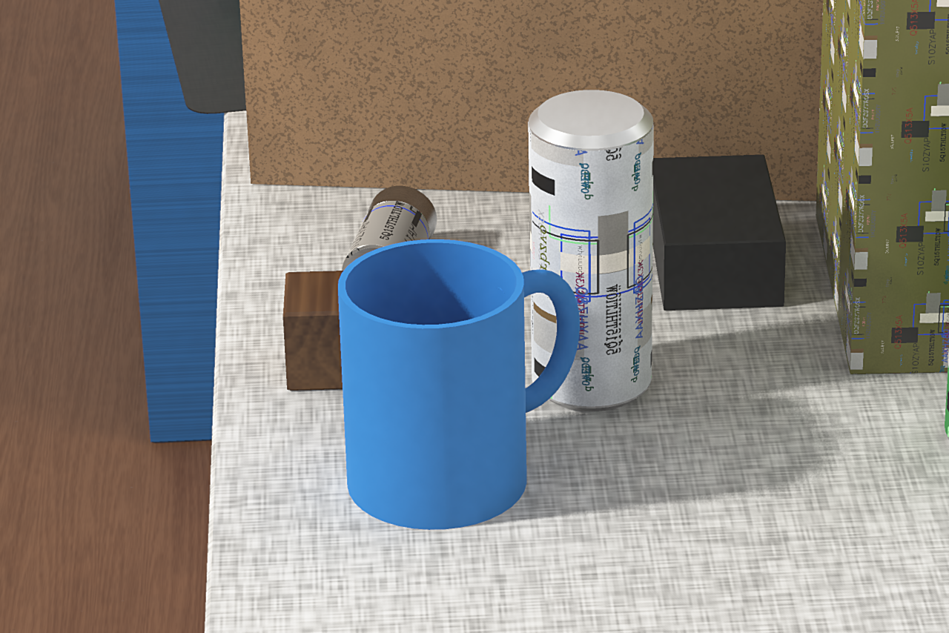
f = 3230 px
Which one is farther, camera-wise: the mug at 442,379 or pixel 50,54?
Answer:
Pixel 50,54
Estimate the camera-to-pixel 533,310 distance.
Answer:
1.40 m
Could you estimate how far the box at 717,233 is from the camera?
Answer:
1.48 m
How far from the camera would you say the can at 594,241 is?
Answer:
1.37 m
